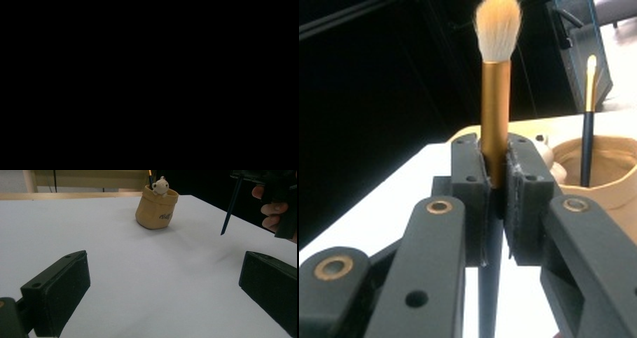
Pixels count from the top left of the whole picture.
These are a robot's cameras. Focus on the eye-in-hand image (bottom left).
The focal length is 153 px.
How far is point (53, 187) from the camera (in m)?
1.327
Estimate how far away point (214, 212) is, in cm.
54.5
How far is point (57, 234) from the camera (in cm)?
24.7
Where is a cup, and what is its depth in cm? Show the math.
Position in the image: (156, 209)
Endpoints: (149, 229), (160, 194)
Span in pixels = sqrt((160 - 149)^2 + (229 - 194)^2) = 37 px
Real span: about 7.4 cm
Distance from the camera = focal length * real span / span in pixels = 153 * 7.4 / 37 = 30.6 cm
